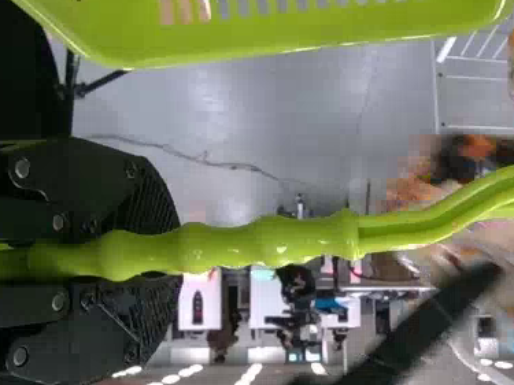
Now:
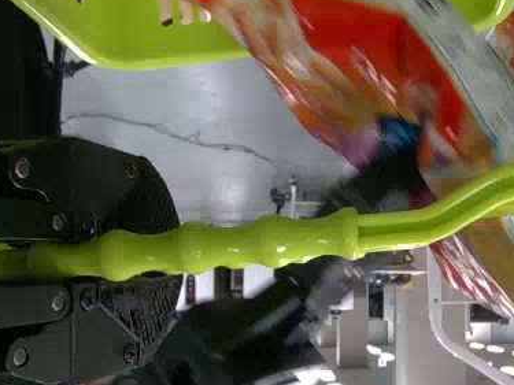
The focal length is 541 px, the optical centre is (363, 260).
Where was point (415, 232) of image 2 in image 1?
moved
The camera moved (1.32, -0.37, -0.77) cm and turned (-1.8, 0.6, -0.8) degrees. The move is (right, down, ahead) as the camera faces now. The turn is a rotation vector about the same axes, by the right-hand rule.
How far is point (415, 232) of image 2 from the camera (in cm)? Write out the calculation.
Match in image 1: it moved, so can't triangulate
Estimated depth ≈ 14.2 cm
